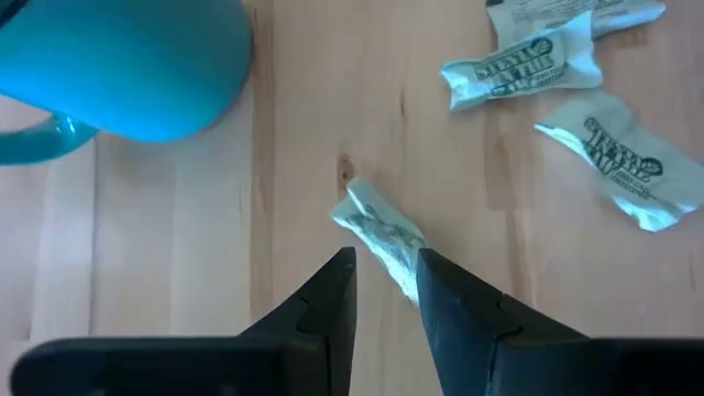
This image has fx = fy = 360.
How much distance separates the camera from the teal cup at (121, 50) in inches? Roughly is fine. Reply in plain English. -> 5 inches or so.
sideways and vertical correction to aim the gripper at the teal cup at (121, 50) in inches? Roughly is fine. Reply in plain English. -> 4 inches left and 2 inches up.
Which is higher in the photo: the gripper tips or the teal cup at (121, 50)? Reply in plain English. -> The teal cup at (121, 50) is higher in the photo.
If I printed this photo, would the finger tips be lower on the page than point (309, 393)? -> No.
